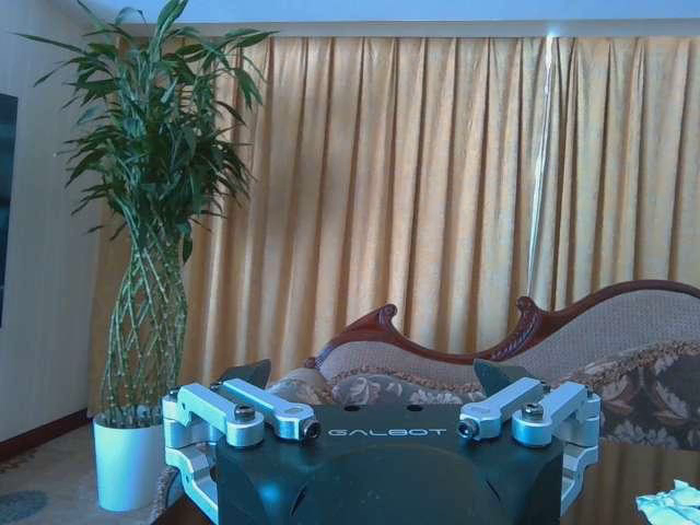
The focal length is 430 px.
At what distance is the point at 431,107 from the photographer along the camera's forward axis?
92.84 inches

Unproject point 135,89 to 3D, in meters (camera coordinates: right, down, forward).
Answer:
(-0.884, -0.732, 1.741)

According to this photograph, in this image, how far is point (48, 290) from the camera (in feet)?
7.426

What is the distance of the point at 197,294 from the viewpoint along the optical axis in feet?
8.212

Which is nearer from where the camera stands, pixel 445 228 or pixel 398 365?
pixel 398 365

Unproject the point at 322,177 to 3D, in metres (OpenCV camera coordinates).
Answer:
(-0.168, -0.512, 2.434)

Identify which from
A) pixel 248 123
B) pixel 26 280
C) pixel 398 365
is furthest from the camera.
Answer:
pixel 248 123

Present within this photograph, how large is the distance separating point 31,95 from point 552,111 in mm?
2643

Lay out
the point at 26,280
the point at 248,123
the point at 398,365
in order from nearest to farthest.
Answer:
the point at 398,365
the point at 26,280
the point at 248,123

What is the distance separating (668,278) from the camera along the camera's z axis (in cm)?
220.7

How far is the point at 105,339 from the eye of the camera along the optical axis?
2474 mm

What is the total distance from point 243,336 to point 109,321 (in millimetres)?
784

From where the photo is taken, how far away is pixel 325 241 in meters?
2.434

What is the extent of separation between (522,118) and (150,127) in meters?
1.818

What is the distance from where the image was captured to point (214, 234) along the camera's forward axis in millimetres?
2488

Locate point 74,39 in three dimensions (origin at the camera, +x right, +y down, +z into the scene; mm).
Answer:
(-1493, -1232, 2299)

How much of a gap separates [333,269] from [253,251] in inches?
18.61

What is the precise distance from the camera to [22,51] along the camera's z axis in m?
2.031

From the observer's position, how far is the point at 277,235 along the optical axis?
96.87 inches

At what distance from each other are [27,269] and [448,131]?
228.3 centimetres

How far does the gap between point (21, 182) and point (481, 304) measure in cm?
239.1

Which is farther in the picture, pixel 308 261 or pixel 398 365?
pixel 308 261

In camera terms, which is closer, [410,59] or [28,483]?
[28,483]
